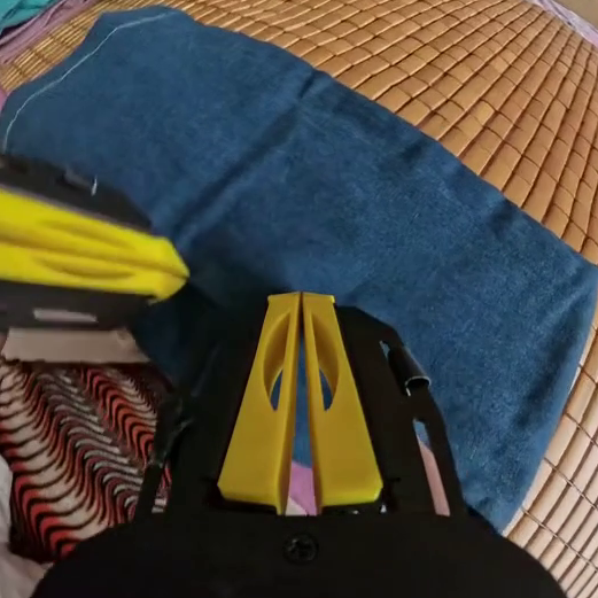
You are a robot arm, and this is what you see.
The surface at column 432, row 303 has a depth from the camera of 209 mm.
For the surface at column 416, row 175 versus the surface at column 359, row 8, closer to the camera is the surface at column 416, row 175.
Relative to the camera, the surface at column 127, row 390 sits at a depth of 382 mm.
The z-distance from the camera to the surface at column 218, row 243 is 217 mm.
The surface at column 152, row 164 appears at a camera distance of 222 mm.
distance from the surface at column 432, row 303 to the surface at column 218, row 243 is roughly 153 mm
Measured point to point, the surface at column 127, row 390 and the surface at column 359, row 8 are 610 mm apart.
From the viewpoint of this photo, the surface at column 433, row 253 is 219 mm away.
